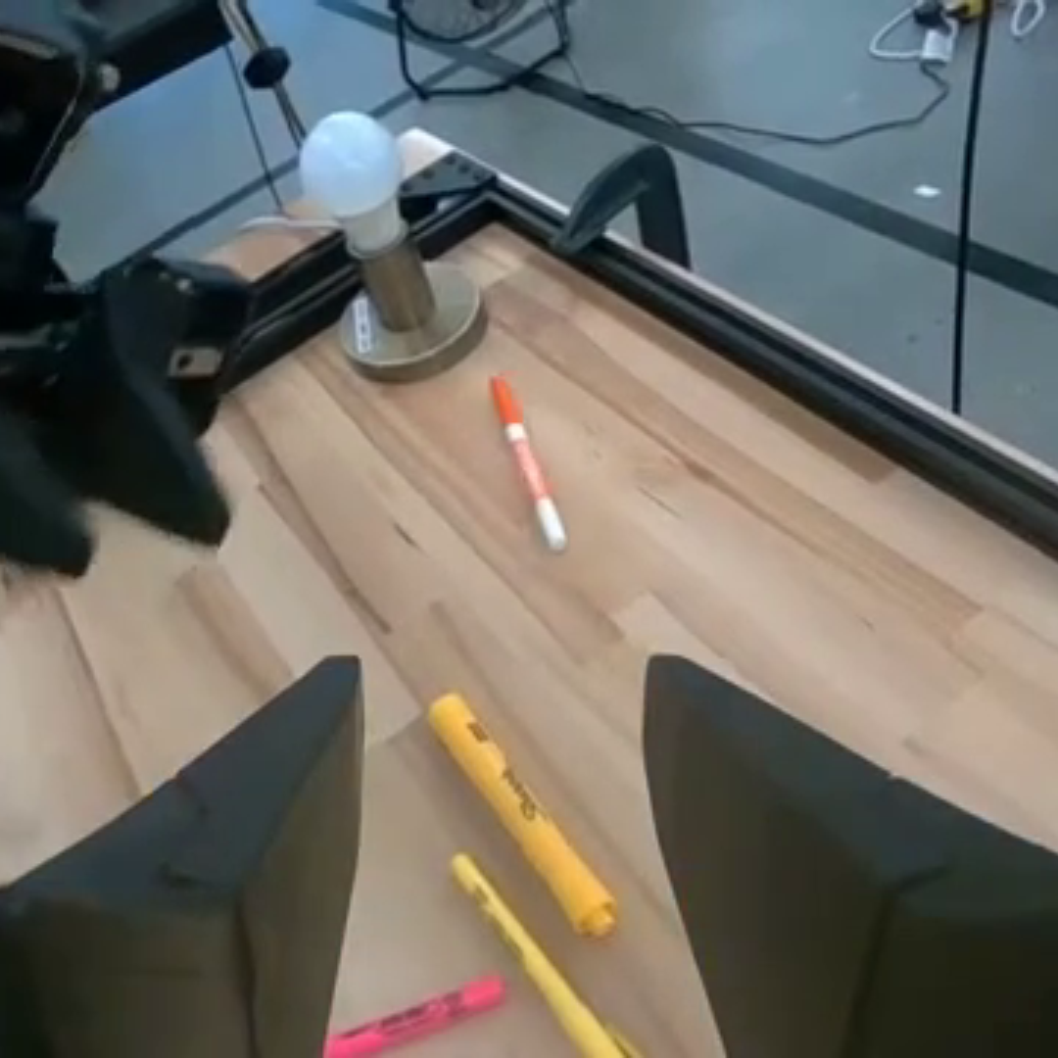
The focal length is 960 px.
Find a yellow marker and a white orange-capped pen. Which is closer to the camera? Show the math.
Yellow marker: pixel (515, 815), depth: about 38.6 cm
White orange-capped pen: pixel (524, 468), depth: about 52.1 cm
Comparison: 38.6 < 52.1
Closer to the camera: yellow marker
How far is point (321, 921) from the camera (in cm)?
7.9
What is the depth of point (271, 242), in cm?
75.5
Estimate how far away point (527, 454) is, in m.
0.53
